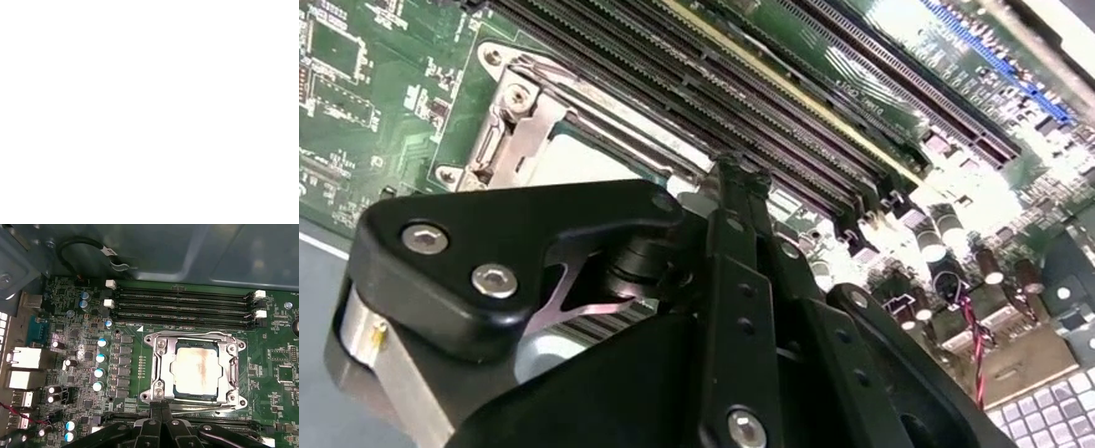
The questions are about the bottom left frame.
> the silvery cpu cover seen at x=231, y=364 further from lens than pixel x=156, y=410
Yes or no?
Yes
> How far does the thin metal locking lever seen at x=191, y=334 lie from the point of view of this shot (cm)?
18.5 cm
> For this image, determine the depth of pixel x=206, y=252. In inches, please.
5.8 in
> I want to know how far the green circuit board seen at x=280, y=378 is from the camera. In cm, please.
18.3 cm
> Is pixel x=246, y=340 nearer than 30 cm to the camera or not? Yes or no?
Yes
